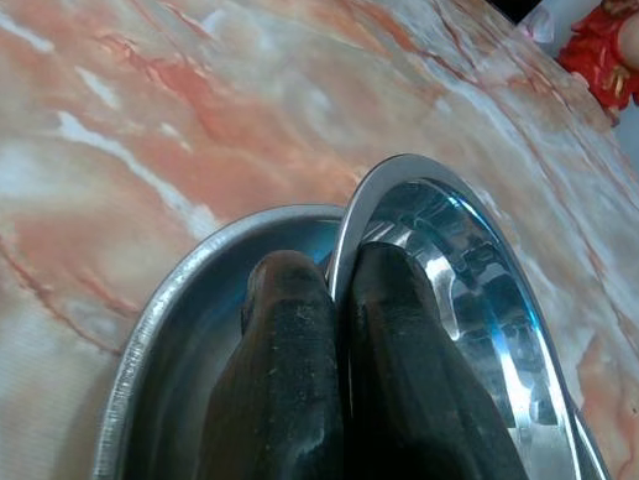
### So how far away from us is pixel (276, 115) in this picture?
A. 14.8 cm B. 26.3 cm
B

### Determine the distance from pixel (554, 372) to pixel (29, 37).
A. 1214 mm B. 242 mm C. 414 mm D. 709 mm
B

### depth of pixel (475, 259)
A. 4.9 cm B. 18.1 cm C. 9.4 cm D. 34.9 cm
B

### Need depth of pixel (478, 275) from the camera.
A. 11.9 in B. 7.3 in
B

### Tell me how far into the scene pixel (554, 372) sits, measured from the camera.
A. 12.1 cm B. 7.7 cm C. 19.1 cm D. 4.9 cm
C

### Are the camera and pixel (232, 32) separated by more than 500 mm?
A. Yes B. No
B

